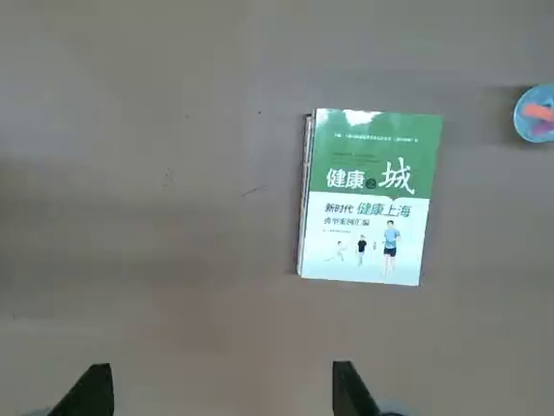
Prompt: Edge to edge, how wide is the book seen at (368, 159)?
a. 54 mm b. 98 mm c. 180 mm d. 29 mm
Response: c

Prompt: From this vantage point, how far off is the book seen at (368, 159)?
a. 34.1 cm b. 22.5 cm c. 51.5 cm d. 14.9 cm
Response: c

